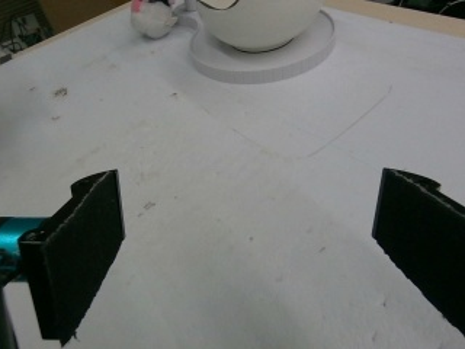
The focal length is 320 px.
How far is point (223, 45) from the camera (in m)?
0.35
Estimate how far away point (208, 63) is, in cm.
33.8
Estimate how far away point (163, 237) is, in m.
0.21
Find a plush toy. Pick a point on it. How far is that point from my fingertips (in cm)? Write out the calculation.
Where the fingertips would meet: at (239, 192), depth ≈ 11.2 cm
Plush toy: at (154, 19), depth ≈ 41.3 cm
Forward = object depth - fingertip depth = 41.3 - 11.2 = 30.1 cm
Right of the fingertips ≈ -8.7 cm
Down from the fingertips ≈ -20.9 cm
Distance = √(forward² + right² + down²) = √(30.1² + (-8.7)² + (-20.9)²) = 37.7 cm
